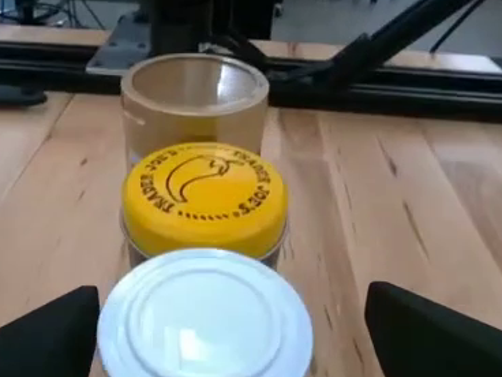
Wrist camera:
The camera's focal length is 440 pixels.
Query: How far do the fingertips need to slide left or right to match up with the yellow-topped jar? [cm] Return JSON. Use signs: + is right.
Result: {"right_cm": -0.8}
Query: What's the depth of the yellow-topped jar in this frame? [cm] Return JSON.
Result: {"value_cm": 12.4}
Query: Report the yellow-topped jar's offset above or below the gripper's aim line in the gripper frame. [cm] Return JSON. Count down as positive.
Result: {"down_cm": -2.1}
